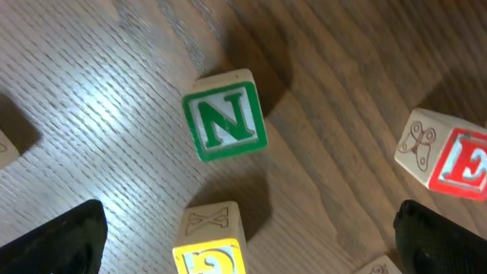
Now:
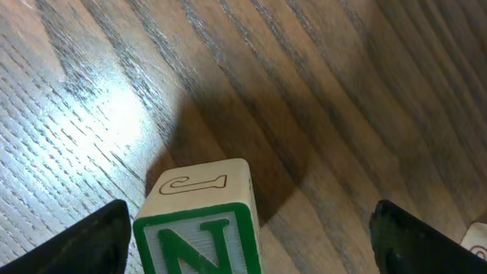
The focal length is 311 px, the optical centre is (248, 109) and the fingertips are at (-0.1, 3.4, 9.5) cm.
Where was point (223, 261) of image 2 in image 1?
[239, 121]
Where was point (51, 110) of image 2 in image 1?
[111, 42]
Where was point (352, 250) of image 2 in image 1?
[329, 134]
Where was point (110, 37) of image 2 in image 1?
out of view
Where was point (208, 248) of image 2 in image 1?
[229, 113]
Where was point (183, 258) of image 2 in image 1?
[214, 121]
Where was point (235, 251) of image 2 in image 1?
[247, 114]
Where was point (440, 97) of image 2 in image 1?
[384, 16]
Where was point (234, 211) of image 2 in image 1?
[245, 86]
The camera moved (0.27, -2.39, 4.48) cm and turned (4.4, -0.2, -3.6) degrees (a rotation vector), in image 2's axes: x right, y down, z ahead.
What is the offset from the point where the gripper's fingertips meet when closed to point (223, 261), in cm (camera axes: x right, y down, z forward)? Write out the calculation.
In image 1: (239, 121)
Lens distortion: small
Corrected for the turn = (239, 121) rotated by (-4.4, 0.2, 3.6) degrees = (239, 144)
Disparity in y = 144 - 261 = -117 px
Pixels from centre = 144 - 109 = 35 px
Depth = (focal length * move down - pixels from centre * move ahead) / disparity = (311 * (-2.39) - 35 * 4.48) / (-117) = (-743.29 - 156.8) / (-117) = -900.09 / (-117) = 7.7 cm
Right of the camera = (x - centre x) * depth / focal length = (223 - 248) * 7.7 / 311 = -0.6 cm
Down from the camera = (y - centre y) * depth / focal length = (261 - 109) * 7.7 / 311 = 3.8 cm
From the fingertips = (right, down, depth) - fingertips = (-0.6, 3.8, 7.7) - (-0.1, 3.4, 9.5) = (-0.5, 0.4, -1.8) cm
Between the fingers? yes
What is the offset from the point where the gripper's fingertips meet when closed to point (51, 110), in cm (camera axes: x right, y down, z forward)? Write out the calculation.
In image 1: (111, 42)
Lens distortion: small
Corrected for the turn = (111, 42) rotated by (-4.4, 0.2, 3.6) degrees = (118, 58)
Disparity in x = 118 - 51 = 67 px
Pixels from centre = 118 - 248 = -130 px
Depth = (focal length * move right - pixels from centre * move ahead) / disparity = (311 * 0.27 - (-130) * 4.48) / 67 = (83.97 - (-582.4)) / 67 = 666.37 / 67 = 9.9 cm
Right of the camera = (x - centre x) * depth / focal length = (51 - 248) * 9.9 / 311 = -6.3 cm
Down from the camera = (y - centre y) * depth / focal length = (110 - 109) * 9.9 / 311 = 0.0 cm
From the fingertips = (right, down, depth) - fingertips = (-6.3, 0.0, 9.9) - (-0.1, 3.4, 9.5) = (-6.2, -3.4, 0.4) cm
Between the fingers? no
